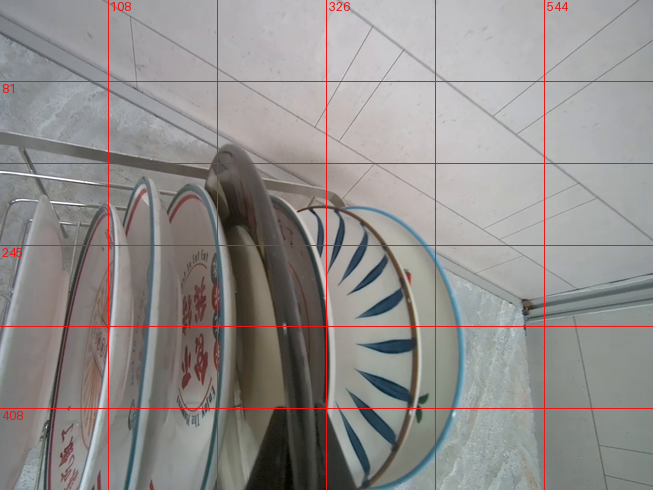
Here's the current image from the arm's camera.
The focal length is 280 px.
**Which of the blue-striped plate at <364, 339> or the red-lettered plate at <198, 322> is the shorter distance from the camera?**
red-lettered plate

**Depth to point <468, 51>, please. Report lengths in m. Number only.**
0.292

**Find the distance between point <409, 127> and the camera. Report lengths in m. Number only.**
0.363

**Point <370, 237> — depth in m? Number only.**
0.202

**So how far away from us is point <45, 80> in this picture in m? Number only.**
0.295

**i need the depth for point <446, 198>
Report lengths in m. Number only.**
0.443

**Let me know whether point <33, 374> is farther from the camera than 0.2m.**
Nope.

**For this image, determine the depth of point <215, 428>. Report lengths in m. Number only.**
0.102

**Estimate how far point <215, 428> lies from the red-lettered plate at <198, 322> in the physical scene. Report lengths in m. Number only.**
0.075

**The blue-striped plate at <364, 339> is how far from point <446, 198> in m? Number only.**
0.321

